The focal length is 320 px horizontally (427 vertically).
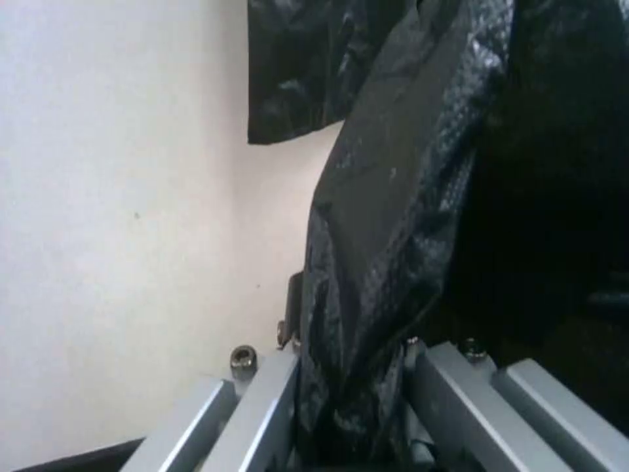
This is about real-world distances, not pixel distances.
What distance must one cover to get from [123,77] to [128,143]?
5.0 centimetres

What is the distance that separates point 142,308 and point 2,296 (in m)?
0.142

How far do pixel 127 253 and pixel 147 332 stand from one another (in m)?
0.092

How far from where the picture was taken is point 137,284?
15.51 inches

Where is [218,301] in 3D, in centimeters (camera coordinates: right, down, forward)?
(-13.2, 6.4, 43.4)

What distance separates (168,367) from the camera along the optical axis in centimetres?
45.0

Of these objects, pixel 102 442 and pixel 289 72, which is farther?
pixel 102 442

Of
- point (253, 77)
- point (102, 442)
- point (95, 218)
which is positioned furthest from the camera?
point (102, 442)

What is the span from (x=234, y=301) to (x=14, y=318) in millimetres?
253

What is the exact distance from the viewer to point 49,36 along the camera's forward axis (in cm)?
28.1

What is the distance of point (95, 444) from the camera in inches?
18.13

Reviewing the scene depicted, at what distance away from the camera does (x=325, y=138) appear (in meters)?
0.388

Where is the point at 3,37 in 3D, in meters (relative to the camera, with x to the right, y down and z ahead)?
(-0.271, -0.130, 0.274)

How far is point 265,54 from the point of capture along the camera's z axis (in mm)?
252

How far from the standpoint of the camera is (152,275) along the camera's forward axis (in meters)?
0.395

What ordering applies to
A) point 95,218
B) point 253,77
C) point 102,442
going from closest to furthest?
point 253,77 < point 95,218 < point 102,442

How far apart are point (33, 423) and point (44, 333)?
117 mm

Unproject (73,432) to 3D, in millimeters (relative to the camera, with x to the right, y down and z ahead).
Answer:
(-343, 206, 444)

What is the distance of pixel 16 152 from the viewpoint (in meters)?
0.308

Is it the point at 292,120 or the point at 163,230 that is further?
the point at 163,230

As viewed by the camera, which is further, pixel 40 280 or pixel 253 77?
pixel 40 280

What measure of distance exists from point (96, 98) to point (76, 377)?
0.284m

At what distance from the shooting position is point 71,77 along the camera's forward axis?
29.7 cm
